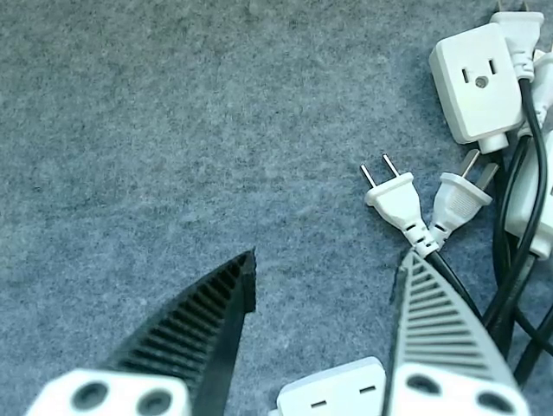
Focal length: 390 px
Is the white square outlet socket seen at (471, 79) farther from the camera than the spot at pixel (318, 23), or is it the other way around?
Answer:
spot at pixel (318, 23)
